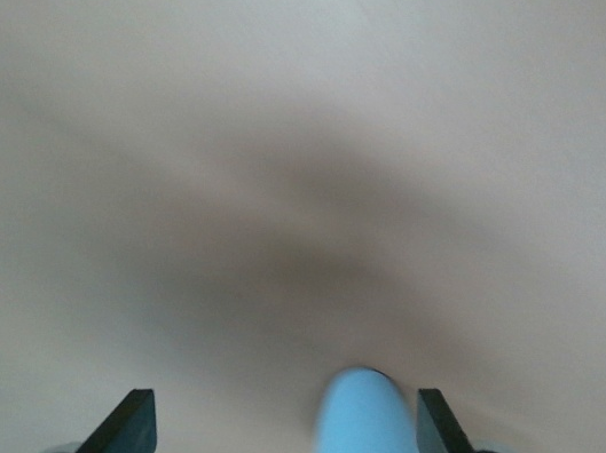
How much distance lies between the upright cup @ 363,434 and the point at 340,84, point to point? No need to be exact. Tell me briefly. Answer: Straight line: 219 millimetres.
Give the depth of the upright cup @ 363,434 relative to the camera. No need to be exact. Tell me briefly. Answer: Somewhere near 268 millimetres.
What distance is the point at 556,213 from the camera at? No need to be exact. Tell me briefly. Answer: Depth: 301 millimetres.
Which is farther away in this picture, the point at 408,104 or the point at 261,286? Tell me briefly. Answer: It's the point at 261,286.
